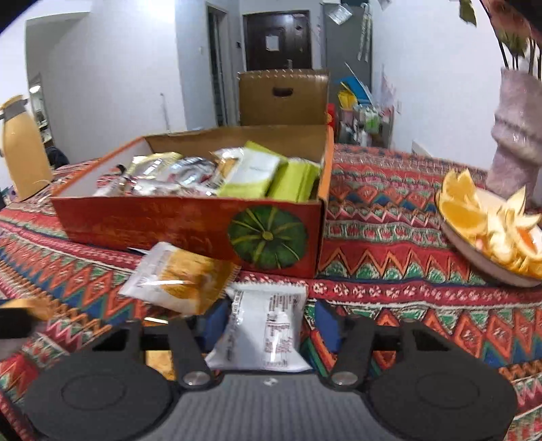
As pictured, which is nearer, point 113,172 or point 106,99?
point 113,172

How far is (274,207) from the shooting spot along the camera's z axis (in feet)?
0.529

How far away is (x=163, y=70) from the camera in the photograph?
6.718 feet

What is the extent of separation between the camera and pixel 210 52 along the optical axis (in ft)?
8.506

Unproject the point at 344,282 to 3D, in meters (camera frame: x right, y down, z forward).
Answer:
(0.057, 0.029, 0.194)

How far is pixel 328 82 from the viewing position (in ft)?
2.853

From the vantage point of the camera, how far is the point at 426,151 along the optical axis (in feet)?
3.181

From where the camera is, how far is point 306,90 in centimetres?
90.0

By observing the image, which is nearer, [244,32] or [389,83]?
[389,83]

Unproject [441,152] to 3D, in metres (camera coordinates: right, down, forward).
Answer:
(0.697, -0.379, 0.817)

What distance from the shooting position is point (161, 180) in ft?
0.881

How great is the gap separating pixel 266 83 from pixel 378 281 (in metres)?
1.030

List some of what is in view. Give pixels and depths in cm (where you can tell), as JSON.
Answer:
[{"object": "white-and-orange crisp packet", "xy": [180, 276], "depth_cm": 16.8}, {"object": "pale pink textured vase", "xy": [515, 136]}]

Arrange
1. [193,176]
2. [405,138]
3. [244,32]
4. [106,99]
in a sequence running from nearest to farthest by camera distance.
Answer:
[193,176] < [405,138] < [106,99] < [244,32]

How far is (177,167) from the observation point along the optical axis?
0.962 feet

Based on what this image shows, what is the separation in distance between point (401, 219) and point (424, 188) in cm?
11.5

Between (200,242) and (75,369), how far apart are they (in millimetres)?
157

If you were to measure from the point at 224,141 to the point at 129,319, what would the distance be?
296 millimetres
